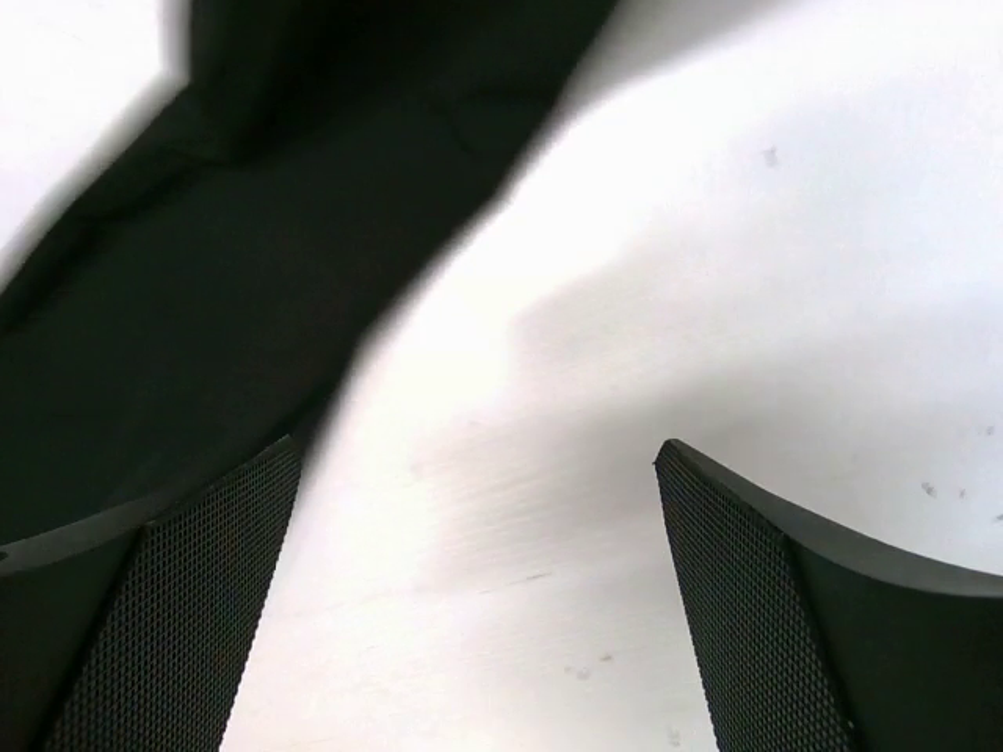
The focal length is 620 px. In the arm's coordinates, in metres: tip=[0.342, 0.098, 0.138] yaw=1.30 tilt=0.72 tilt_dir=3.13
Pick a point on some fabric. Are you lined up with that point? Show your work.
Fabric: pixel (206, 300)
Where the gripper would land if lowered vertically: (551, 369)
Offset right in the picture ~ -0.164 m
Offset up in the picture ~ 0.029 m
Picture right, in the arm's axes = (cos(yaw), sin(yaw)) = (cos(1.30), sin(1.30)) = (0.267, 0.964)
Picture up, in the arm's axes = (-sin(yaw), cos(yaw)) = (-0.964, 0.267)
Move = offset right * picture right + offset up * picture up = -0.164 * (0.267, 0.964) + 0.029 * (-0.964, 0.267) = (-0.072, -0.150) m
Goal = tip + move = (0.342, 0.098) + (-0.072, -0.150) = (0.270, -0.052) m
Distance to move = sqrt((-0.072)**2 + (-0.150)**2) = 0.166 m
Lined up (within 0.02 m)? 0.166 >= 0.02, so no
